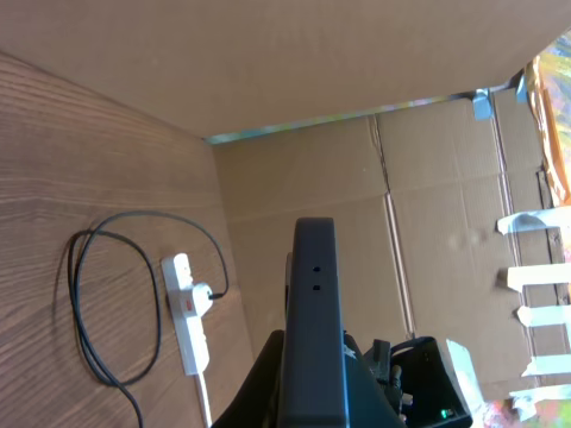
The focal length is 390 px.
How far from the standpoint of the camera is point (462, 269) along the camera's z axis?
38.08 inches

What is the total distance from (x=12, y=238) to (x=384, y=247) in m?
0.803

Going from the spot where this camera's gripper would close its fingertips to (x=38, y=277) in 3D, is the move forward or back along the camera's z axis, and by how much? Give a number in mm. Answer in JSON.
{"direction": "forward", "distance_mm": 315}

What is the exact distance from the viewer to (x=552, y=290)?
0.933 metres

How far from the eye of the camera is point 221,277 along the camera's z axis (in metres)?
0.930

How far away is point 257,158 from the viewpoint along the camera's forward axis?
1.037 m

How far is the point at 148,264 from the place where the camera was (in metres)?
0.623

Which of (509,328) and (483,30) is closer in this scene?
(483,30)

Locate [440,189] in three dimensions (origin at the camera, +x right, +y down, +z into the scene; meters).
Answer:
(0.401, -0.063, 0.967)

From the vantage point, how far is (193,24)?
1.410 feet

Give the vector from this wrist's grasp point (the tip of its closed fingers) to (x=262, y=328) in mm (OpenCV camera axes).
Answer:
(-68, 279, 967)

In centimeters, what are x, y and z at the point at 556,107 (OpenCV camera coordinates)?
(68.3, -26.9, 91.4)

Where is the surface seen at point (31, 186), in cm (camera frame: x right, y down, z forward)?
(-26.3, -2.9, 42.3)

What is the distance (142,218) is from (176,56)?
10.16 inches

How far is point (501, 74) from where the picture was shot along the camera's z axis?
2.702 feet

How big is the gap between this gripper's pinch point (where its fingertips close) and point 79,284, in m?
0.445

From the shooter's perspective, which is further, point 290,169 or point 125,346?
point 290,169

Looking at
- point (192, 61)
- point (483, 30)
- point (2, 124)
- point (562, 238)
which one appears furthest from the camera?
point (562, 238)

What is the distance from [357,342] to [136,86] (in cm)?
80.4

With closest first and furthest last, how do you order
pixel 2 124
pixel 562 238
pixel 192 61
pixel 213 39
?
pixel 2 124 < pixel 213 39 < pixel 192 61 < pixel 562 238

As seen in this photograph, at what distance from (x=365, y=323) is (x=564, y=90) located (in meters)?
0.783

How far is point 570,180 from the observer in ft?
3.001

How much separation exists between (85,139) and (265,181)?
0.553 m

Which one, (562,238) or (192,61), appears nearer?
(192,61)

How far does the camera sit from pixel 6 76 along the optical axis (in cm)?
42.0

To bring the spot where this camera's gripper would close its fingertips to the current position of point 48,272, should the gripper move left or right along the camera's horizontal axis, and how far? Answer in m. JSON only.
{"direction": "left", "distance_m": 0.254}

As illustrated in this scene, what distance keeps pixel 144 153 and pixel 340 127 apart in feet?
1.688
